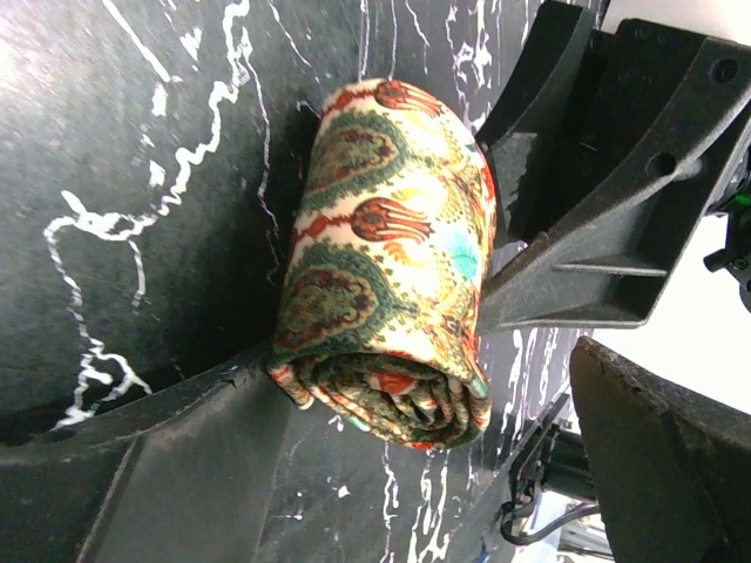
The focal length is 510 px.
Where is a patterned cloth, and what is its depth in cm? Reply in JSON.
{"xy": [377, 343], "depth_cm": 10.4}
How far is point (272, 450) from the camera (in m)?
0.130
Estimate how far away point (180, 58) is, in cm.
10.6
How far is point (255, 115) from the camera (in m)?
0.127
